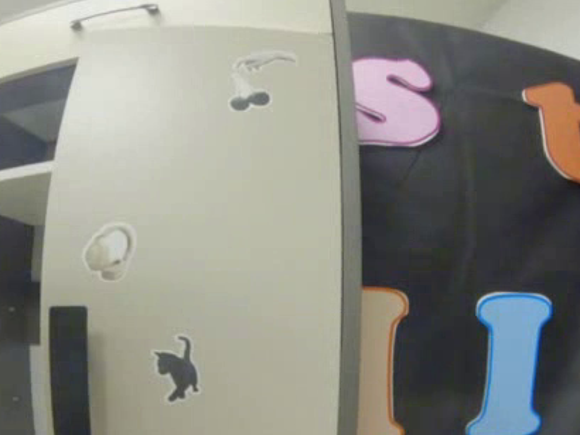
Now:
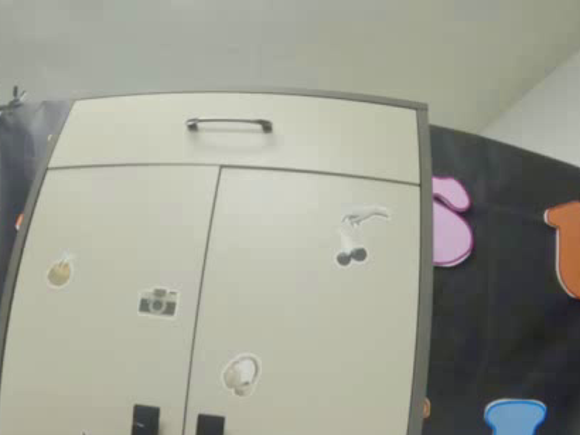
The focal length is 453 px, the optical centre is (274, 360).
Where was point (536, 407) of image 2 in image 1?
[539, 302]
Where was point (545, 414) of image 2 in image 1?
[550, 311]
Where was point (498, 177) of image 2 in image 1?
[464, 59]
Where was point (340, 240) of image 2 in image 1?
[235, 85]
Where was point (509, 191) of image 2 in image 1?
[479, 73]
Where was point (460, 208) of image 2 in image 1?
[421, 88]
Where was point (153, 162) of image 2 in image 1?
[38, 63]
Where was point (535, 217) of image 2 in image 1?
[511, 96]
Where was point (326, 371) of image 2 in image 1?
[226, 242]
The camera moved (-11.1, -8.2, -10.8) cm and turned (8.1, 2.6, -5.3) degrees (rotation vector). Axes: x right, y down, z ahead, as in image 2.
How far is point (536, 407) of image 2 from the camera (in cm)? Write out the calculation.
Same point in image 1: (539, 302)
Lens distortion: too large to triangulate
Estimated depth ≈ 87.0 cm
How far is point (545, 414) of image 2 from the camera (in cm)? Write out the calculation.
Same point in image 1: (550, 311)
Lens distortion: too large to triangulate
Estimated depth ≈ 87.0 cm
